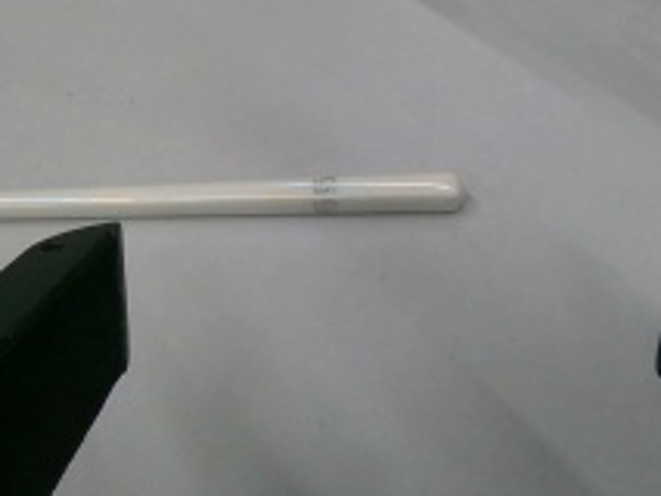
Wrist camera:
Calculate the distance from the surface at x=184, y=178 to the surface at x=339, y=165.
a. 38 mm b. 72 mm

a

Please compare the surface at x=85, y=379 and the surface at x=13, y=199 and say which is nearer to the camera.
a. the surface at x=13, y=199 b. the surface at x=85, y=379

b

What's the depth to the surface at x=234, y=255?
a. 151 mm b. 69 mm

a

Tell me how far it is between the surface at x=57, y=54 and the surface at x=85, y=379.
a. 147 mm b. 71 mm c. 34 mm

a

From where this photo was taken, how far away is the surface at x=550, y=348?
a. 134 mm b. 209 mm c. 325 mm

a

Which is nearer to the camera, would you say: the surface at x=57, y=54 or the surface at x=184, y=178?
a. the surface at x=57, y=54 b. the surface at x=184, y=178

b

